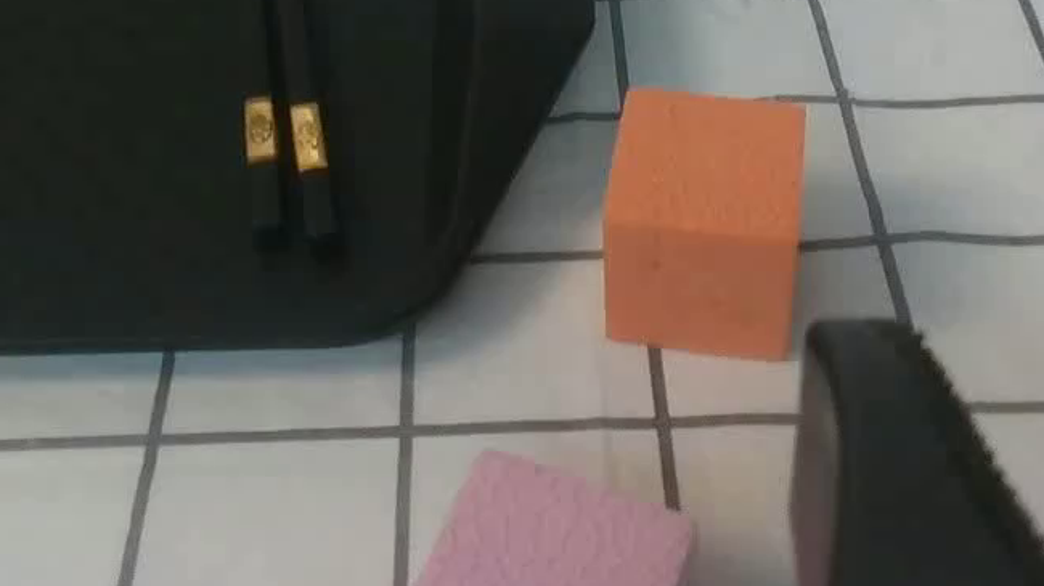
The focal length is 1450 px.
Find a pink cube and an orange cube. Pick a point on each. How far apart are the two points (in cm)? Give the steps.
Pink cube: at (543, 553), depth: about 22.7 cm
Orange cube: at (704, 219), depth: about 26.4 cm
Gap across the image: about 5.8 cm
Depth gap = 26.4 - 22.7 = 3.7 cm
Distance = sqrt(gap across the image^2 + depth gap^2) = sqrt(5.8^2 + 3.7^2) = 6.9 cm
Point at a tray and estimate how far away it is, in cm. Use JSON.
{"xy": [87, 7], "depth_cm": 38.2}
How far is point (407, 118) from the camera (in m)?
0.34
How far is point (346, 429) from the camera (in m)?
0.28
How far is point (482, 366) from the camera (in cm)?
28.7
